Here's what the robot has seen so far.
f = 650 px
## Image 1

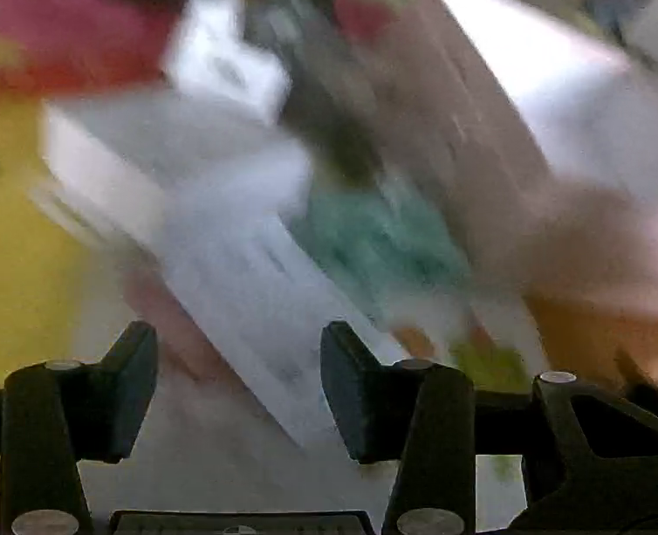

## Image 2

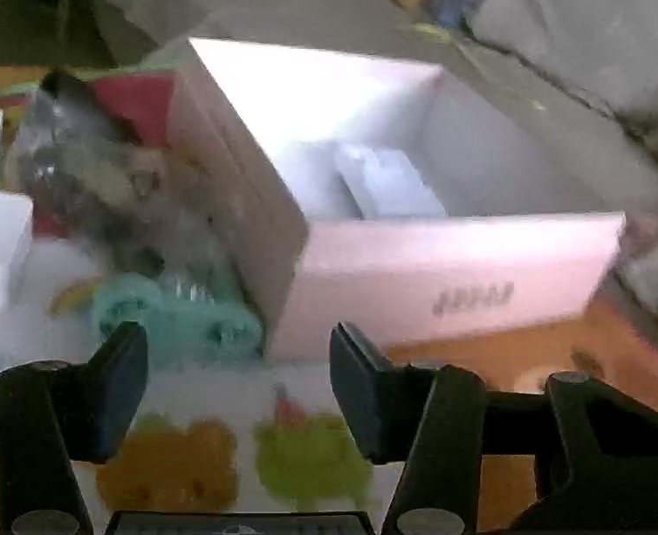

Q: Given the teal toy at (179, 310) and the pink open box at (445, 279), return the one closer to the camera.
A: teal toy
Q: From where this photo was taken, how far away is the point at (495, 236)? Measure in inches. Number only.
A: 11.3
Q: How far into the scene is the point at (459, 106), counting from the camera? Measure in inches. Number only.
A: 17.6
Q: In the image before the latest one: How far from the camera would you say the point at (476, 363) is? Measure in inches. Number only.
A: 10.1
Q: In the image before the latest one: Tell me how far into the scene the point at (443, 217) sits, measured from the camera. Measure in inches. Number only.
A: 11.1
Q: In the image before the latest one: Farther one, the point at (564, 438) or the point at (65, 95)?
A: point at (65, 95)
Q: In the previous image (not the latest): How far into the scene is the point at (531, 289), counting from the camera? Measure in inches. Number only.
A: 11.6
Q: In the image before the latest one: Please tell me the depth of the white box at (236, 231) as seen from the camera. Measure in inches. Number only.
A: 9.5
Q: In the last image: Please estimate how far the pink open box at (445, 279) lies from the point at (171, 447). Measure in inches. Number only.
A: 5.5
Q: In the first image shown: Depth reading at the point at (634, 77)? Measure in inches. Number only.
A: 17.3
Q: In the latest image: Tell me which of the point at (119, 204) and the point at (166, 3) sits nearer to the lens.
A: point at (119, 204)
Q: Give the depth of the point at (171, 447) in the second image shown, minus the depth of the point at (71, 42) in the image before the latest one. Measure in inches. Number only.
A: -2.1
